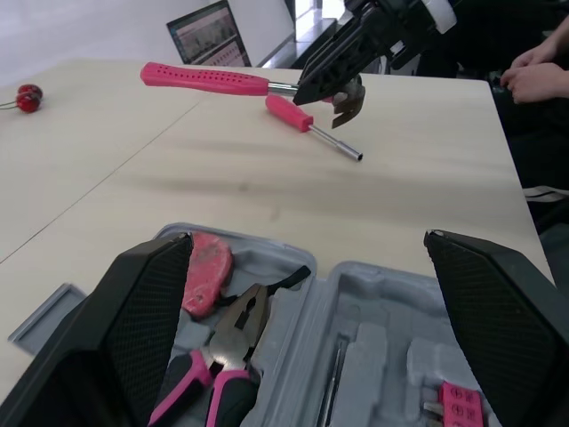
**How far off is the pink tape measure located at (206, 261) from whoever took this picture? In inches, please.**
9.0 in

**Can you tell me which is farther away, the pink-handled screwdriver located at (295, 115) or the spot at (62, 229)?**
The pink-handled screwdriver located at (295, 115)

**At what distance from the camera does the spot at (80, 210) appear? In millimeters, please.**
325 mm

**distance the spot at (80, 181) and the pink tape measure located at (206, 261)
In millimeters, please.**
225 mm

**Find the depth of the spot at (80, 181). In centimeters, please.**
36.7 cm

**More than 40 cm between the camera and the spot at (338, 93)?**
No

